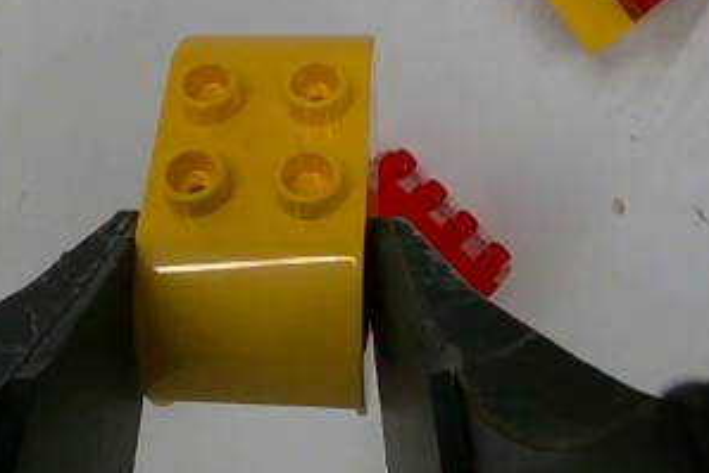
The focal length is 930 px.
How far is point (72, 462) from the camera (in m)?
0.092
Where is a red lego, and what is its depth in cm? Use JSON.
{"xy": [408, 196], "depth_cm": 32.6}
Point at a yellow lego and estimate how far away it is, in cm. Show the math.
Pixel: (253, 212)
Endpoints: (247, 400), (256, 39)
Size in the image = √((256 − 247)² + (400 − 39)²) = 361 px
Physical size ≈ 5.5 cm
Distance from the camera = focal length × physical size / size in the image = 930 × 5.5 / 361 = 14.2 cm
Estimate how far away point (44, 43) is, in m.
0.407
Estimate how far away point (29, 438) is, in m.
0.077
